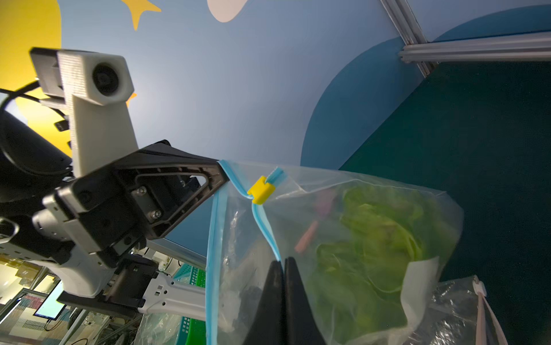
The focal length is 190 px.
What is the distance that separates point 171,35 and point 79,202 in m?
0.491

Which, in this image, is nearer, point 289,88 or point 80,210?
point 80,210

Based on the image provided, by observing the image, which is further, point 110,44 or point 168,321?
point 168,321

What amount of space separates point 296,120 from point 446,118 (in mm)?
376

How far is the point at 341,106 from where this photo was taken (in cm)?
61.1

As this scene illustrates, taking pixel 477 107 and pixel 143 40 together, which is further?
pixel 143 40

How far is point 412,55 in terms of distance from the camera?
1.781 feet

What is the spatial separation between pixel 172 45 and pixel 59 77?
0.431 m

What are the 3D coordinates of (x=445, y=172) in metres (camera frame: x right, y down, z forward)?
(0.357, 0.019, 0.402)

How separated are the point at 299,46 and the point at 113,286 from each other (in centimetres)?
64.1

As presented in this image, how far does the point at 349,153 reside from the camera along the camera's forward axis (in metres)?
0.681

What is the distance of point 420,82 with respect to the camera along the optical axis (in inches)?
23.74

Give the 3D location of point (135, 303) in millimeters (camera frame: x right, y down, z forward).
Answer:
(-251, 237, 347)

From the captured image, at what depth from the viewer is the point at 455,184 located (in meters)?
0.378

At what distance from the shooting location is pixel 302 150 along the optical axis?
65.7 centimetres

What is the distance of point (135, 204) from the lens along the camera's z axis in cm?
14.2

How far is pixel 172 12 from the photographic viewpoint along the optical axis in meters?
0.452
